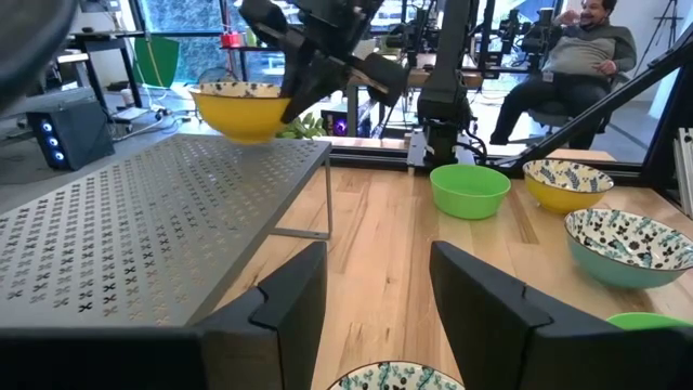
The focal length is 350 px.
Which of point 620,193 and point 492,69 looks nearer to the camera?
point 620,193

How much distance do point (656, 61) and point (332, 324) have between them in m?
0.61

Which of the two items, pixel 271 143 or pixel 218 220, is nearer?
pixel 218 220

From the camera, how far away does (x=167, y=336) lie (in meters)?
0.04

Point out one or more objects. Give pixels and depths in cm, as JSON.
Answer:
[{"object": "seated person", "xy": [574, 54], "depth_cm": 220.7}]

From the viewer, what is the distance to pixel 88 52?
11.003 feet

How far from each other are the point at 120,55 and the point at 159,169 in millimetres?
4344

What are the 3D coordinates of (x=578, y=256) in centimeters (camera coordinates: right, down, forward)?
(25.2, 6.3, 38.0)

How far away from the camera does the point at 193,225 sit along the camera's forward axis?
0.859ft

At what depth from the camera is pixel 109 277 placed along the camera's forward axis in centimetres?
21.0

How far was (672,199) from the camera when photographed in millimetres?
562

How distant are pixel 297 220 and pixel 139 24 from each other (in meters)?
4.74

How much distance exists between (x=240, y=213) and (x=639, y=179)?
26.66 inches

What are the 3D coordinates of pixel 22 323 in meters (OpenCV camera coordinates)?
(-0.168, 0.064, 0.179)

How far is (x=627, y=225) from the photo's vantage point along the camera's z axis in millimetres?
421

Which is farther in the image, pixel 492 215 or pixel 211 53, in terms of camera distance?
pixel 211 53

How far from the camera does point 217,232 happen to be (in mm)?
251

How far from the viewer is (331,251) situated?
1.495ft
